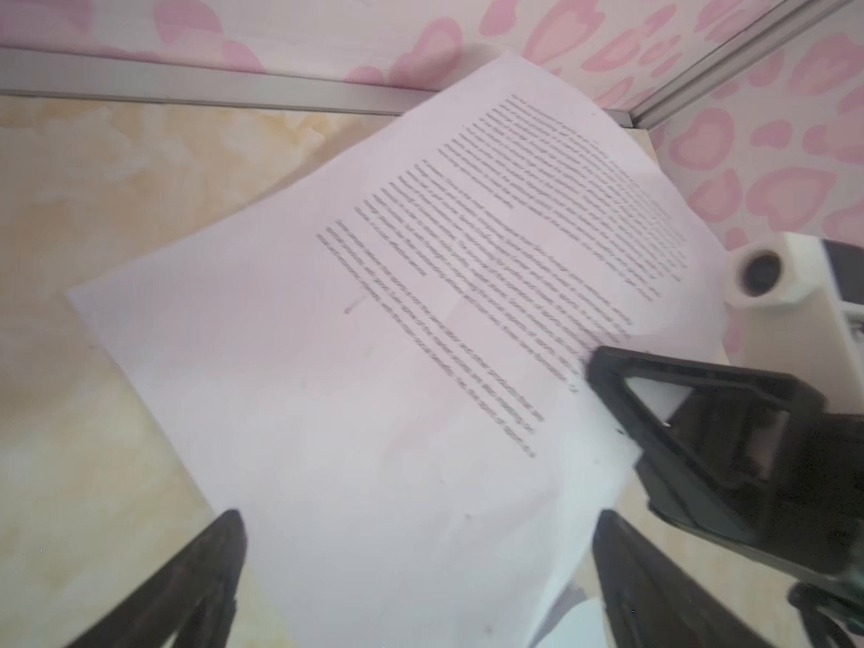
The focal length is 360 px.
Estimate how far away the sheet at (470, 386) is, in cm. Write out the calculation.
True size ≈ 21.2 cm
Edges: (325, 166), (582, 555)
Apparent size = √((582 - 325)² + (555 - 166)²) = 466 px
Depth = focal length × true size / apparent size = 360 × 21.2 / 466 = 16.4 cm
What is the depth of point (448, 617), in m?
0.134
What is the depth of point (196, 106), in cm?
17.6
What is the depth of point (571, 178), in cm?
20.8
